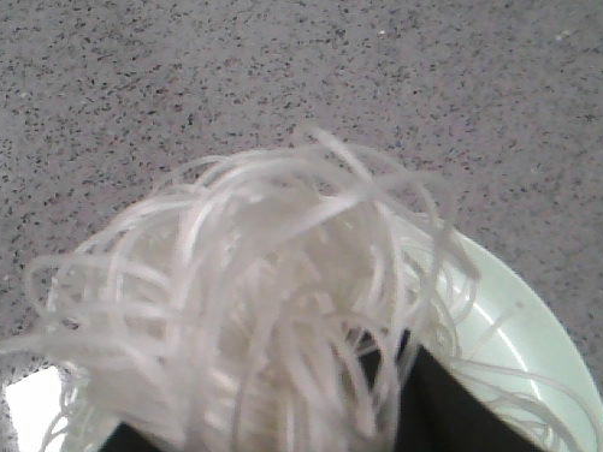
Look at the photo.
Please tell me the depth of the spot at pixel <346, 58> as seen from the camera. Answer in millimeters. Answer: 313 mm
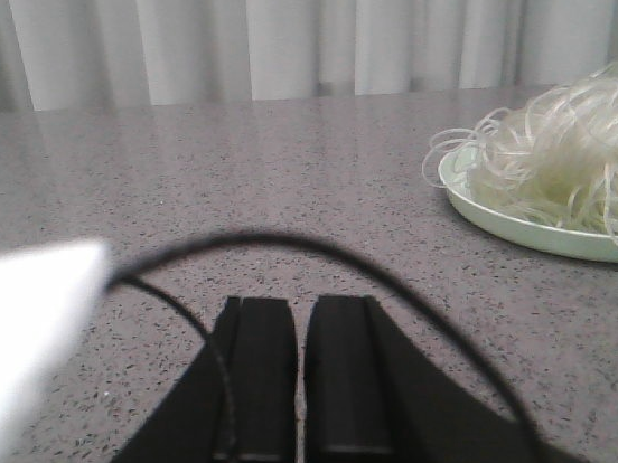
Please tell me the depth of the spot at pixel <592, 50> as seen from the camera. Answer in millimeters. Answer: 661 mm
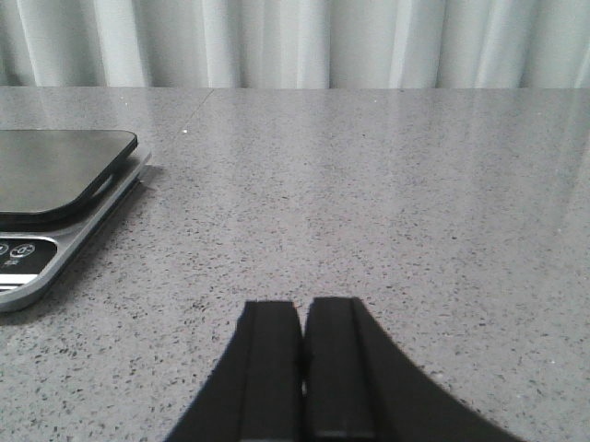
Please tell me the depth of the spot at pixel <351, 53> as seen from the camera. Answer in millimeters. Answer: 684 mm
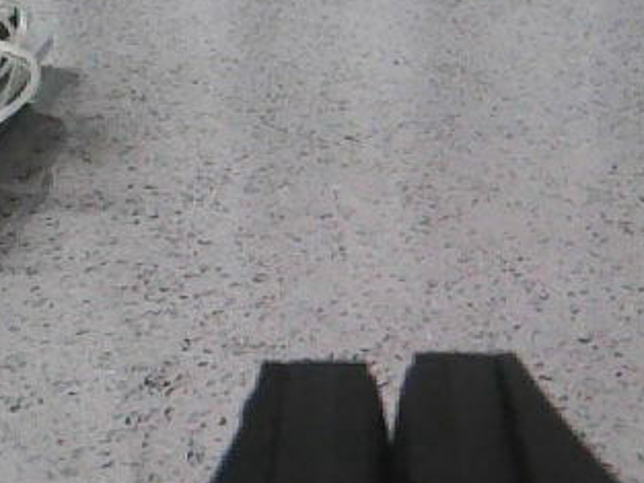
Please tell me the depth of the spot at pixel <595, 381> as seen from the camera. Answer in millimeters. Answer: 241 mm
